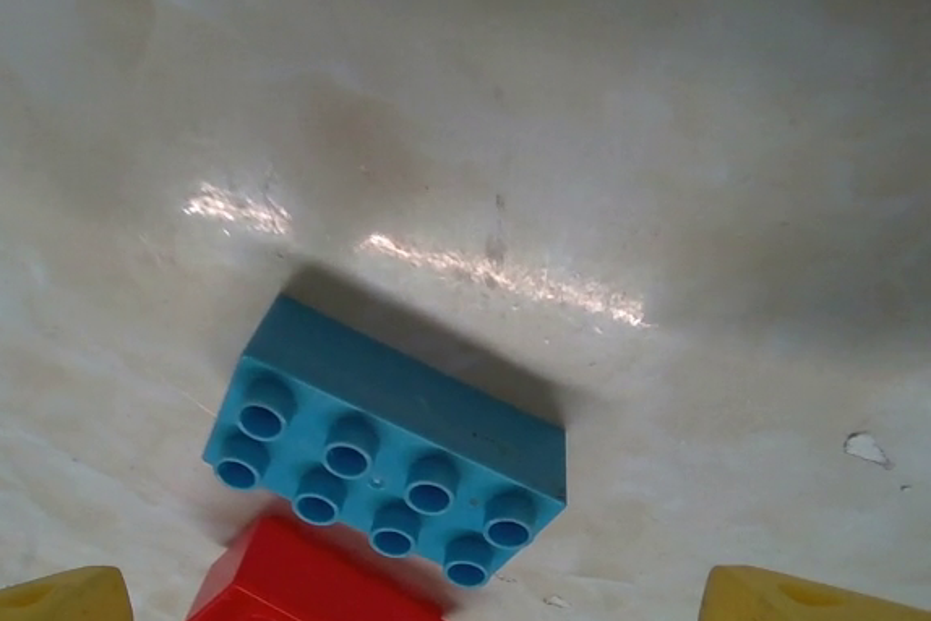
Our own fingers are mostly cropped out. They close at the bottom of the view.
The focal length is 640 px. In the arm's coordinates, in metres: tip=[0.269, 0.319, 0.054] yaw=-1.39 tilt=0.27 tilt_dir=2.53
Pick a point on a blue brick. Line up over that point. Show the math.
Blue brick: at (334, 422)
Where the gripper would land: (442, 475)
Gap right in the image: about -0.020 m
Gap up in the image: about 0.008 m
Image right, in the arm's axes = (cos(yaw), sin(yaw)) = (cos(-1.39), sin(-1.39)) = (0.180, -0.984)
Image up, in the arm's axes = (-sin(yaw), cos(yaw)) = (0.984, 0.180)
Move = gap right * image right + gap up * image up = -0.020 * (0.180, -0.984) + 0.008 * (0.984, 0.180) = (0.004, 0.021) m
New position = tip + move = (0.269, 0.319) + (0.004, 0.021) = (0.273, 0.340) m
Length of the move = sqrt(0.004^2 + 0.021^2) = 0.021 m
Lined up already (within 0.02 m)? 0.021 >= 0.02, so no
